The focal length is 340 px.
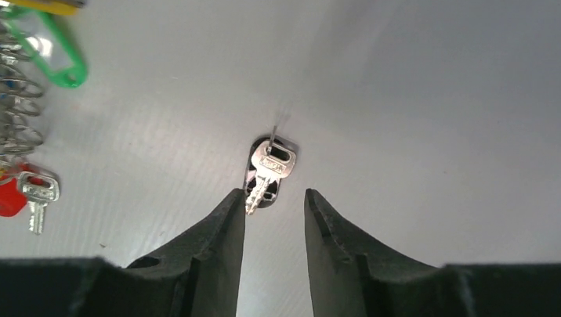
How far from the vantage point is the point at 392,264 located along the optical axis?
70 mm

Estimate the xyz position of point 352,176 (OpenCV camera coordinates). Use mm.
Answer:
(44, 11, 207)

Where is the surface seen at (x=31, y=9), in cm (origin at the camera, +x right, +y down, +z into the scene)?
(-12.5, -7.5, 16.6)

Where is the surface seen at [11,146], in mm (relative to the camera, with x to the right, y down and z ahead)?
(-170, -7, 209)

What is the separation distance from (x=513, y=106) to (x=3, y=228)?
1.114 feet

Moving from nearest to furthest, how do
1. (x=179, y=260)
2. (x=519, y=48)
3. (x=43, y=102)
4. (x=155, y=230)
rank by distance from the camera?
(x=179, y=260) → (x=519, y=48) → (x=43, y=102) → (x=155, y=230)

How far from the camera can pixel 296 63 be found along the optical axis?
7.13 inches

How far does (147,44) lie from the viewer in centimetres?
18.1

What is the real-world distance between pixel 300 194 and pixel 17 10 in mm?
181

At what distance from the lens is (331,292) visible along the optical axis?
0.07 metres

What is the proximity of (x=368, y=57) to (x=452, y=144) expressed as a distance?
0.236ft

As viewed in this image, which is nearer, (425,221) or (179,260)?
(179,260)

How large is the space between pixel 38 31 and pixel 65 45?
1.4 cm

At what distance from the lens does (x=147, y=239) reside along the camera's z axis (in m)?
0.23

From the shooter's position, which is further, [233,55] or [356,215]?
[356,215]

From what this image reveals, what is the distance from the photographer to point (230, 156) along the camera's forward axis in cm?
20.5

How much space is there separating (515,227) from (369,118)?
12.3cm

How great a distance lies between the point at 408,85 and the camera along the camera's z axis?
0.601 feet

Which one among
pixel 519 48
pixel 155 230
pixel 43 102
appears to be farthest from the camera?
pixel 155 230

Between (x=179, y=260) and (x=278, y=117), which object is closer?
(x=179, y=260)

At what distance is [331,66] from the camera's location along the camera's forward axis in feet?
0.59

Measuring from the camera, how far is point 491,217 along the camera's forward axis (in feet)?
0.70

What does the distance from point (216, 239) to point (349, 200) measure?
0.14 metres
